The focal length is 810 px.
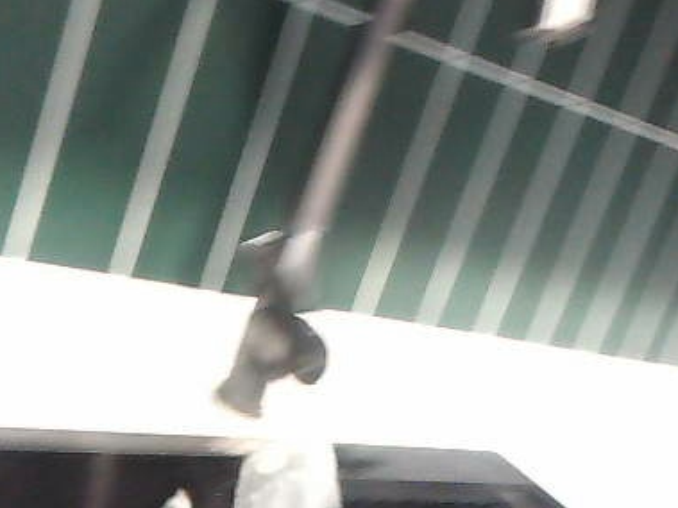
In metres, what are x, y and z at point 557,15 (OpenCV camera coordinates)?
(0.100, -0.110, 0.378)

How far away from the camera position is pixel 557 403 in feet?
2.882

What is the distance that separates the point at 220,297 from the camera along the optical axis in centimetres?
64.8

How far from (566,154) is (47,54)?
49.0cm

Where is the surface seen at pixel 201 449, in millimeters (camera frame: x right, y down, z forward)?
(-87, 123, 511)

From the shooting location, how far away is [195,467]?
512mm

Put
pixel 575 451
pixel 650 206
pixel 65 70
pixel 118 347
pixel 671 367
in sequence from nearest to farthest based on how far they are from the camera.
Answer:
pixel 65 70 → pixel 118 347 → pixel 575 451 → pixel 650 206 → pixel 671 367

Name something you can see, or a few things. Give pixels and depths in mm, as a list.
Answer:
- faucet [358,90]: 553 mm

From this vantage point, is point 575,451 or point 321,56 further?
point 575,451

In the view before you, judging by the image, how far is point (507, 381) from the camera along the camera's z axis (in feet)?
2.737

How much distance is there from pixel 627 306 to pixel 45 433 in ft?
2.170

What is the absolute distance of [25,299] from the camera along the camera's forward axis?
1.847 feet

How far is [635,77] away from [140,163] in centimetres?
49.5

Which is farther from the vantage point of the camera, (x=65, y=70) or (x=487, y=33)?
(x=487, y=33)

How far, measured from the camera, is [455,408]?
2.510 feet

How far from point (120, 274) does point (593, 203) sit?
1.579 ft

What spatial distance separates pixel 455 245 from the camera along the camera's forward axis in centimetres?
75.9

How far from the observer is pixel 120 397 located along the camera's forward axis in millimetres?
544
